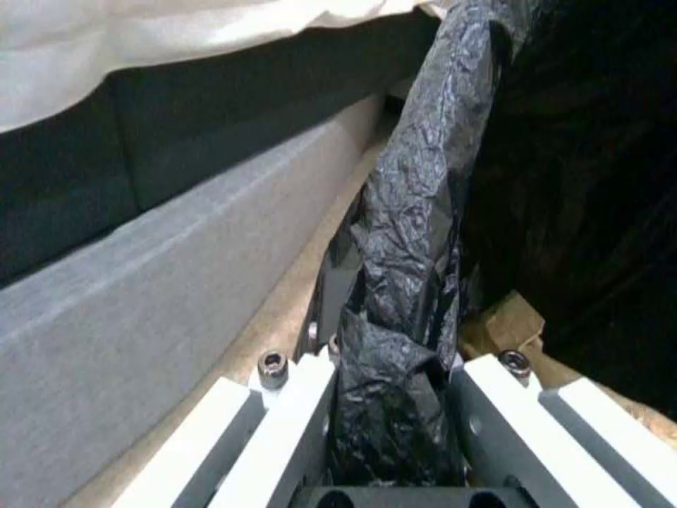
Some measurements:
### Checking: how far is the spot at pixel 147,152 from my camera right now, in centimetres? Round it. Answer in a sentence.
Measured from the camera, the spot at pixel 147,152 is 32 cm away.

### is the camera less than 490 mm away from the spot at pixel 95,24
Yes.

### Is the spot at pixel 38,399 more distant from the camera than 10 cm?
Yes.

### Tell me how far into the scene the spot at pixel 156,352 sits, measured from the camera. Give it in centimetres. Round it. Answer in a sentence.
The distance between the lens and the spot at pixel 156,352 is 36 cm.

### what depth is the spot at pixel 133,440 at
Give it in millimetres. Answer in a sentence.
From the lens, the spot at pixel 133,440 is about 376 mm away.

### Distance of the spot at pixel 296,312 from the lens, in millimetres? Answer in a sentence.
The spot at pixel 296,312 lies at roughly 539 mm from the camera.

